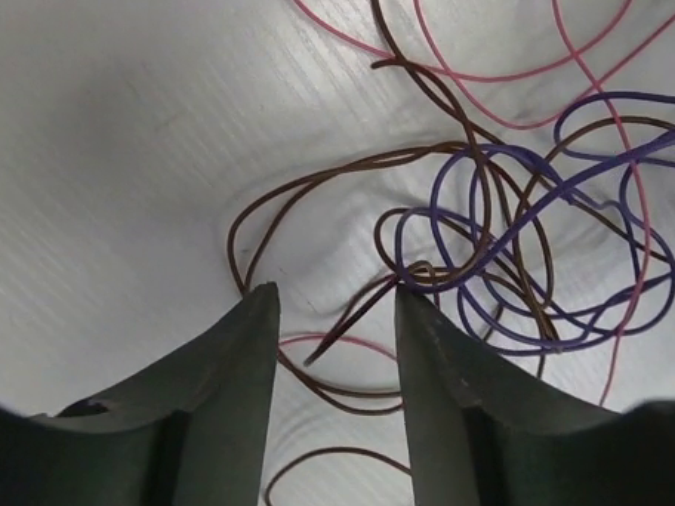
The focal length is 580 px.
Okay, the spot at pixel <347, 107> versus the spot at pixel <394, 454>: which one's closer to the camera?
The spot at pixel <347, 107>

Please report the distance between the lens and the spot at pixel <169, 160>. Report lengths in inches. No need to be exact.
6 inches

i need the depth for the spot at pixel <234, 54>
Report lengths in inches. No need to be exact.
6 inches

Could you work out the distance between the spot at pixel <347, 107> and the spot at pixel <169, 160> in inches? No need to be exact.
2 inches

